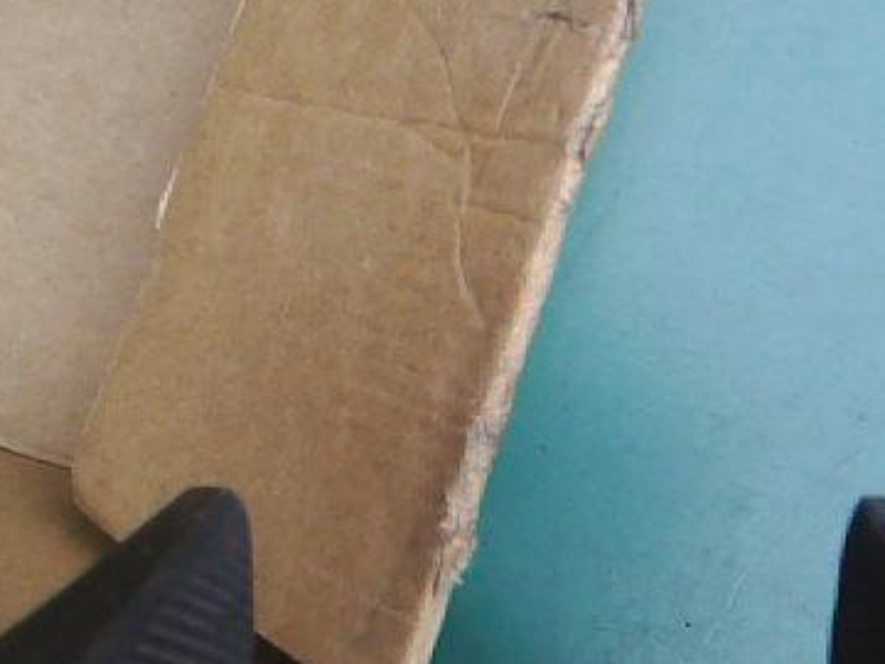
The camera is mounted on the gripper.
- Compute the lateral displacement of the box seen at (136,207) from the center of the fingertips. Use cm. Return JSON. Positive means right.
- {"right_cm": -10.0}
- Where along the depth axis is the box, counting from the camera? Use cm. Return JSON.
- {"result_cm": 30.3}
